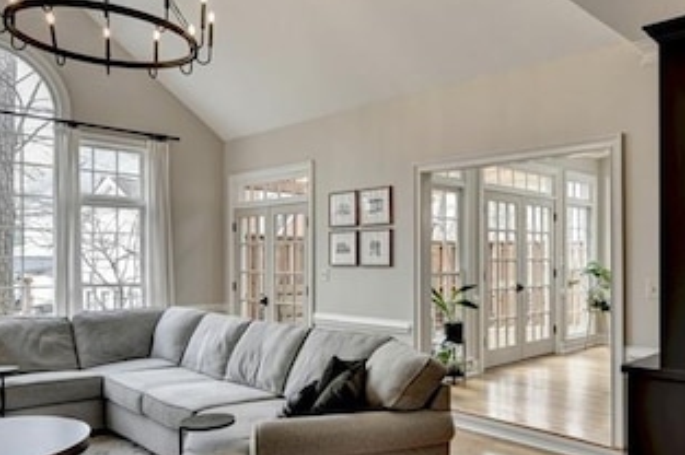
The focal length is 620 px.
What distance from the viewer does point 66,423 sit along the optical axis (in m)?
3.78

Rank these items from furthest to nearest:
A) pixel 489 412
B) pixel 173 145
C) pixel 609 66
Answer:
1. pixel 173 145
2. pixel 489 412
3. pixel 609 66

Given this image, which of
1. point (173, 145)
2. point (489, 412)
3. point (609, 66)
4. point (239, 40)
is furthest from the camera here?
point (173, 145)

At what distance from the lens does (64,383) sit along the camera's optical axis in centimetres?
509

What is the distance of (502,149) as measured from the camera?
4.51m

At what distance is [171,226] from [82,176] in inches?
38.4

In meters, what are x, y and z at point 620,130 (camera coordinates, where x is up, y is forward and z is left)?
(0.63, 3.74, -1.78)

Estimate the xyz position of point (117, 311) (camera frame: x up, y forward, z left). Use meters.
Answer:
(-0.78, 6.06, 1.92)

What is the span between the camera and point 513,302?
7.26 m

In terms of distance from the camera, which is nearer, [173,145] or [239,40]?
[239,40]

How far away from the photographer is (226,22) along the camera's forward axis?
6129 mm

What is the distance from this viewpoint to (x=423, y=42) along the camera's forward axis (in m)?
4.81

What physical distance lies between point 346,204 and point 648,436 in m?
3.96

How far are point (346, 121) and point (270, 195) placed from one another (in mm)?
1674

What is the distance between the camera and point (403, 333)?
5325 mm

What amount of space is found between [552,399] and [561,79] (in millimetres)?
2769

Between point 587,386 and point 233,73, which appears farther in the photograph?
point 233,73

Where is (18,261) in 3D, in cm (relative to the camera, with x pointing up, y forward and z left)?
(-37, 676, 298)

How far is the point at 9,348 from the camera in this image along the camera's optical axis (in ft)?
17.8

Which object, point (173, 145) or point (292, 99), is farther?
point (173, 145)

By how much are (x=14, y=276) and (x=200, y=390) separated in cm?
323

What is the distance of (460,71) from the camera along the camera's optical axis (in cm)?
483

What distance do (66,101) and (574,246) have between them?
6.19m
